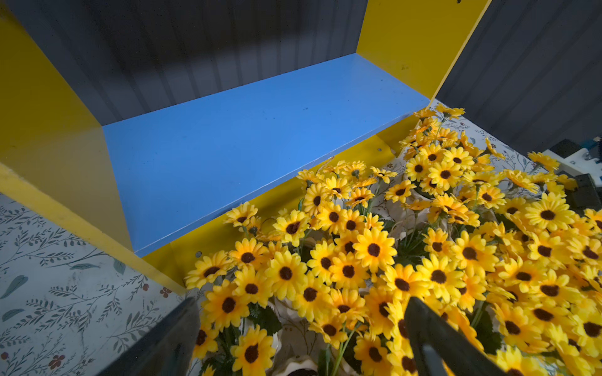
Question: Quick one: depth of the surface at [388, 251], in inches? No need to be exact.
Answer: It's about 8 in away.

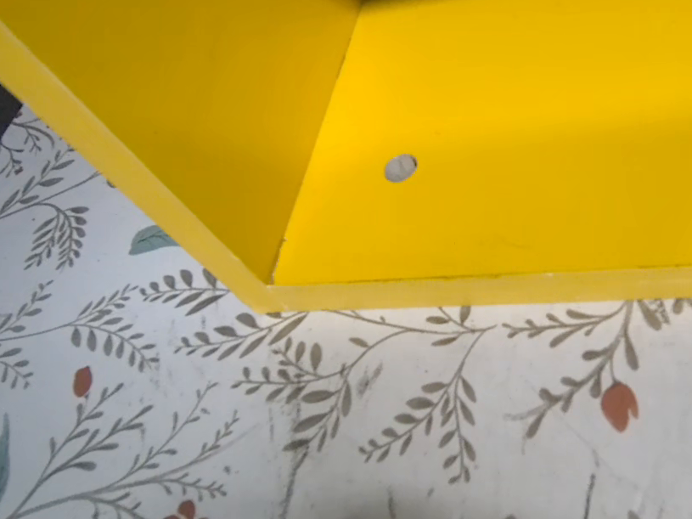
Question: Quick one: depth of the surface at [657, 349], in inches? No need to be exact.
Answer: It's about 5 in away.

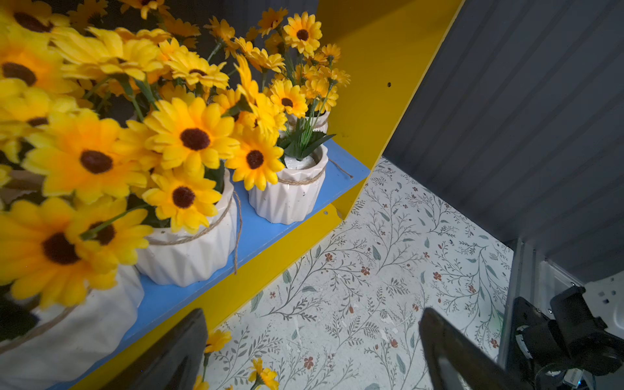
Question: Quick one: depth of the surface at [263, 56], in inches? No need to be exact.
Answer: It's about 8 in away.

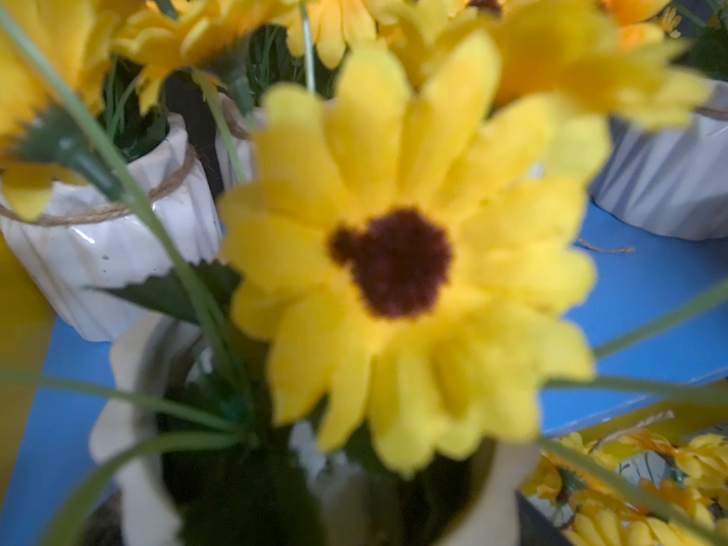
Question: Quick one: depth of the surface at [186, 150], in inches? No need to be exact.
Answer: It's about 6 in away.

